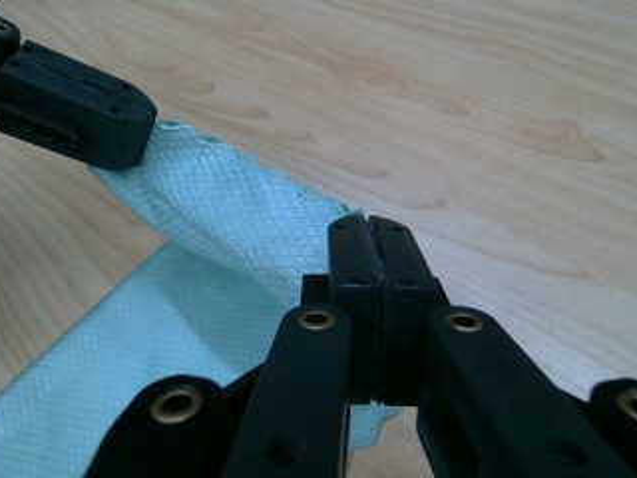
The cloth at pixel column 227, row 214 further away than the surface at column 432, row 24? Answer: No.
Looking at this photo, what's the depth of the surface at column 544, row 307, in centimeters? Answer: 16.4 cm.
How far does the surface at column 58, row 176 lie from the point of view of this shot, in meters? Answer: 0.259 m.
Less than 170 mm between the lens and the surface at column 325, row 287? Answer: Yes.
